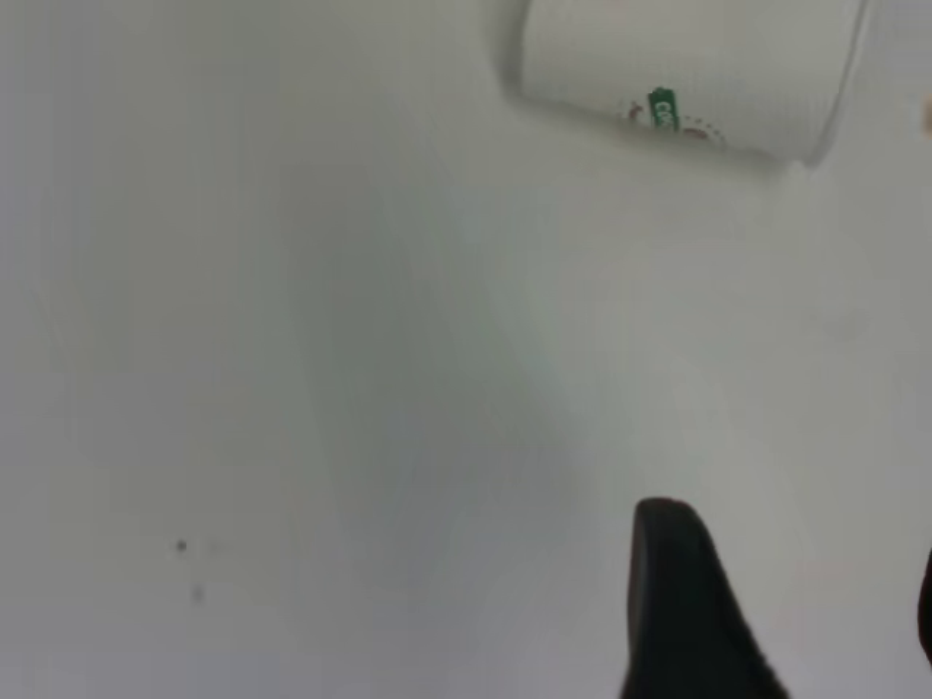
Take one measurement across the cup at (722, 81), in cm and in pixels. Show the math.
True size ≈ 13.0 cm
Opposite edges: (522, 81), (846, 81)
Apparent size = 846 - 522 = 324 px
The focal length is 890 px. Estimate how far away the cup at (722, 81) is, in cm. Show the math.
Depth = focal length × true size / apparent size = 890 × 13.0 / 324 = 35.7 cm
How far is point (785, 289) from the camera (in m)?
0.40
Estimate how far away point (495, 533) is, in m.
0.40
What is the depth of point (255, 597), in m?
0.40
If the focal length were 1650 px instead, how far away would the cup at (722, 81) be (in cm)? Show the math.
Depth = focal length × true size / apparent size = 1650 × 13.0 / 324 = 66.2 cm
